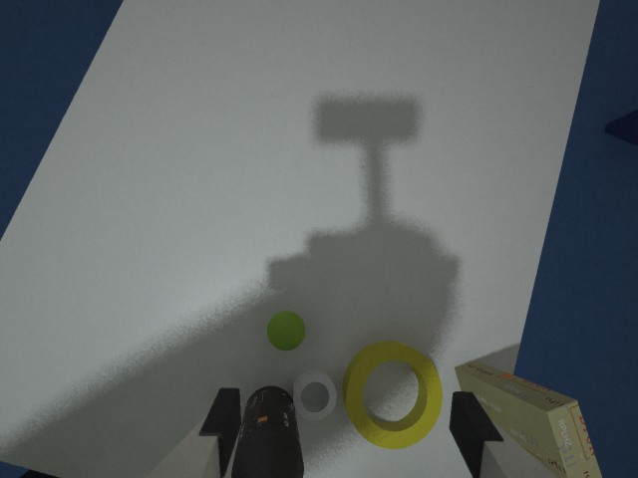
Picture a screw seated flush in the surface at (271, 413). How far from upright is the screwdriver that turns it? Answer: 90°
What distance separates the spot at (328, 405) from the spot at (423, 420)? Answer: 10.9 cm
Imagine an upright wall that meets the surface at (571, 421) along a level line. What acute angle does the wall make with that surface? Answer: 90°
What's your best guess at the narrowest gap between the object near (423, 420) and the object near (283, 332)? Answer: 6.6 cm
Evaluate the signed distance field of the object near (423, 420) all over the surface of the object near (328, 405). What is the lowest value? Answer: 1.0 cm
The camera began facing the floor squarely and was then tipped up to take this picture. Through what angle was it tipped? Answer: 10°
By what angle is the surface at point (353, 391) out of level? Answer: 0°
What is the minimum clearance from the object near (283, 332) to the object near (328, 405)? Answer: 3.4 cm
